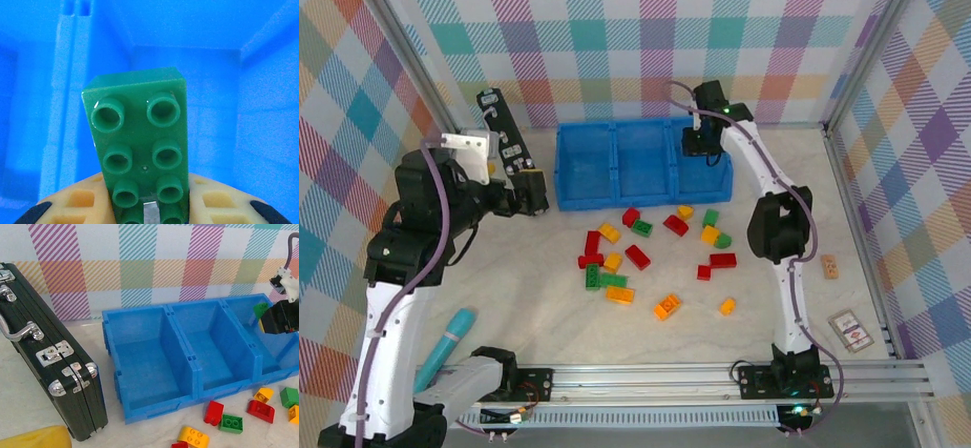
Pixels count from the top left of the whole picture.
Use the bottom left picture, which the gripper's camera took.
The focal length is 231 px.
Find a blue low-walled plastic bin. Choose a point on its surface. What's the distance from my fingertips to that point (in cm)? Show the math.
Where the fingertips would meet: at (185, 437), depth ≈ 9.3 cm
Blue low-walled plastic bin: at (158, 405), depth ≈ 45.6 cm
Ahead = object depth - fingertip depth = 45.6 - 9.3 = 36.3 cm
Right of the fingertips ≈ -5.0 cm
Down from the fingertips ≈ 7.4 cm
Straight-line distance = sqrt(ahead^2 + right^2 + down^2) = sqrt(36.3^2 + (-5.0)^2 + 7.4^2) = 37.4 cm
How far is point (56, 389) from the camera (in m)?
0.281
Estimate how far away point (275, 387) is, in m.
0.606
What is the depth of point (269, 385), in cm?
60.5
